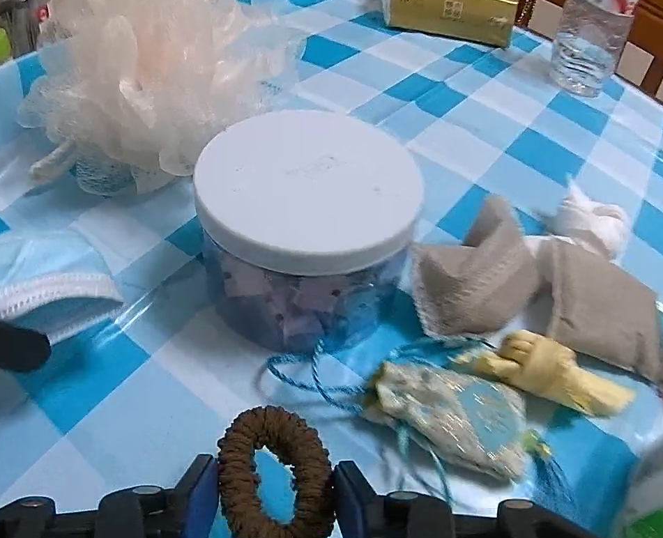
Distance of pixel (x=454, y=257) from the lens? roughly 23.5 cm
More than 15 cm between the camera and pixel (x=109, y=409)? yes
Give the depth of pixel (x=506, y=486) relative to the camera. roughly 19.8 cm
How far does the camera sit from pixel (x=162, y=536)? roughly 8.8 cm
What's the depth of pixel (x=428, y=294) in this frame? roughly 23.3 cm
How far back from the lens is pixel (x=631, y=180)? roughly 36.5 cm
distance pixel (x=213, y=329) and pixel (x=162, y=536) roughly 15.1 cm
